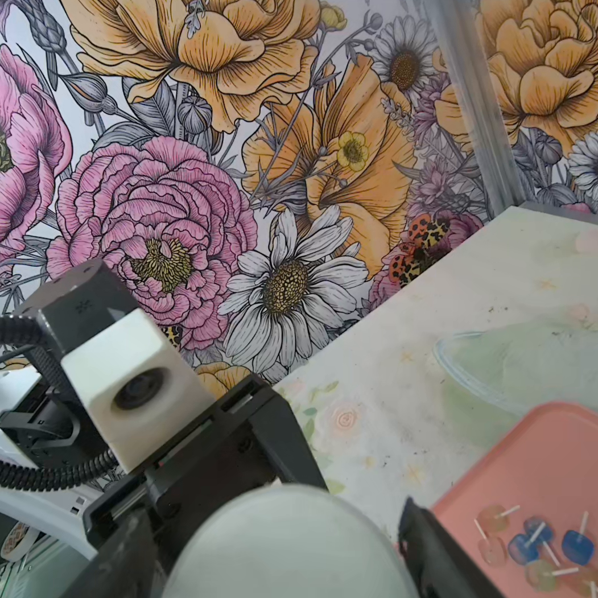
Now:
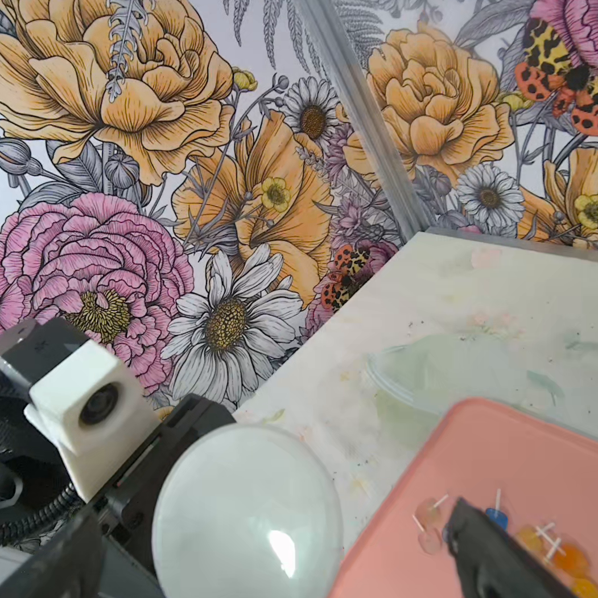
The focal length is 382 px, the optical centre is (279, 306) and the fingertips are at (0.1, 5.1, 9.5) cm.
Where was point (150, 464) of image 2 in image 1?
[196, 451]
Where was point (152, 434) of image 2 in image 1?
[202, 416]
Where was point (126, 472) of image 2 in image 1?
[169, 452]
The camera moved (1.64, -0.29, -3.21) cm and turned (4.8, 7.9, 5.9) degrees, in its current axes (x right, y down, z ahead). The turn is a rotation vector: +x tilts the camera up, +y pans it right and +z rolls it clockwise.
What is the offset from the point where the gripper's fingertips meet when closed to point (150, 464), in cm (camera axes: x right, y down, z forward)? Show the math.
Match in image 1: (196, 451)
Lens distortion: small, but non-square pixels can throw off triangulation
Estimated depth ≈ 19.1 cm
Right of the camera ≈ -6.4 cm
Down from the camera ≈ 7.3 cm
From the fingertips = (right, down, depth) - fingertips = (-6.4, 7.3, 19.1) - (0.1, 5.1, 9.5) = (-6.5, 2.2, 9.6) cm
Between the fingers? no
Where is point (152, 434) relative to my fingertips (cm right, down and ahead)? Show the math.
Match in image 1: (202, 416)
Lens distortion: small, but non-square pixels can throw off triangulation
Estimated depth ≈ 20.5 cm
Right of the camera ≈ -6.8 cm
Down from the camera ≈ 6.4 cm
From the fingertips = (right, down, depth) - fingertips = (-6.8, 6.4, 20.5) - (0.1, 5.1, 9.5) = (-6.9, 1.3, 11.0) cm
Between the fingers? no
